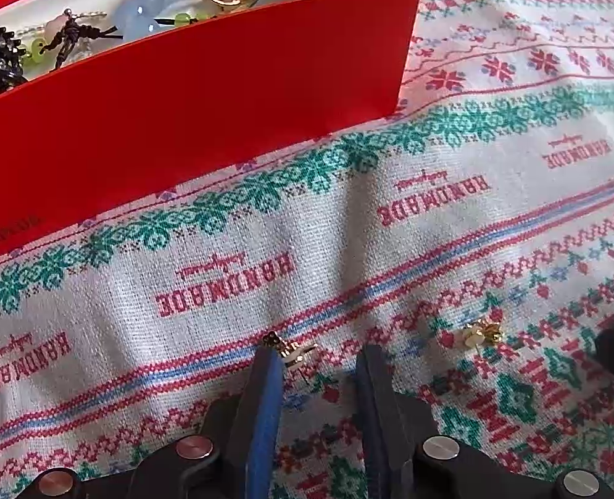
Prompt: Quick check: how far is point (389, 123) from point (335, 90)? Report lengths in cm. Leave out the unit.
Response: 2.7

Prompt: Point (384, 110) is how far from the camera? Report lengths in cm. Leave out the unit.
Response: 16.0

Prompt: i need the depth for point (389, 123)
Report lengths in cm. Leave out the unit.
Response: 15.7

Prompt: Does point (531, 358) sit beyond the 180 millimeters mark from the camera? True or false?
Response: false

